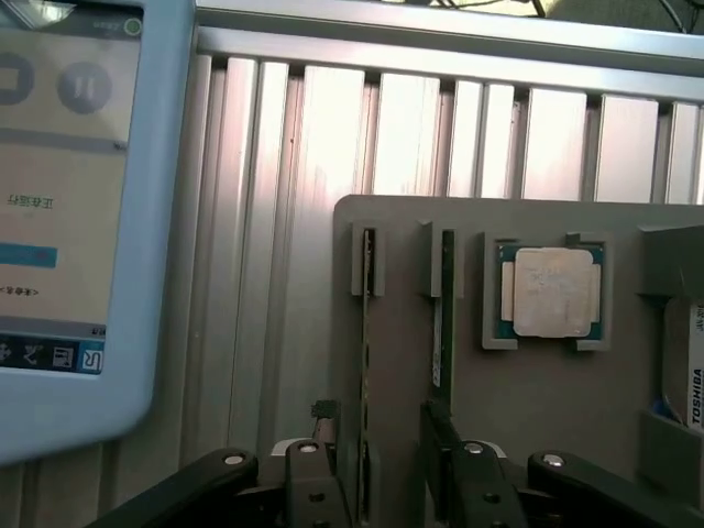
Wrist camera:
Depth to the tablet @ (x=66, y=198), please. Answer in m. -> 0.186 m
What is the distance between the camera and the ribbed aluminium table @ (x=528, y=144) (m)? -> 0.227 m
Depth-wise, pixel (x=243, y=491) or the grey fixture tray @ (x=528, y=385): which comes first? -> pixel (x=243, y=491)
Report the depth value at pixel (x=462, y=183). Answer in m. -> 0.225 m
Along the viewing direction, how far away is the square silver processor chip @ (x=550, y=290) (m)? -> 0.207 m
